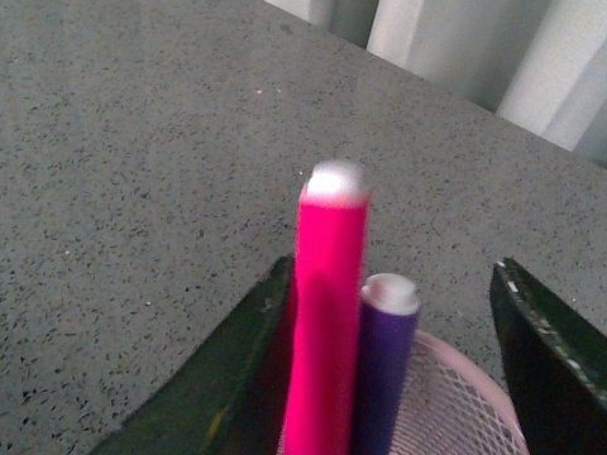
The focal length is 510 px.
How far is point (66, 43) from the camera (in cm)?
35.2
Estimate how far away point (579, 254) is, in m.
0.301
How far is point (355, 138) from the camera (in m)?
0.339
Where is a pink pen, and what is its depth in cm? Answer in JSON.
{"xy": [333, 207], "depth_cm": 9.4}
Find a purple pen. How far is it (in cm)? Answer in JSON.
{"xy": [388, 316], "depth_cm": 10.4}
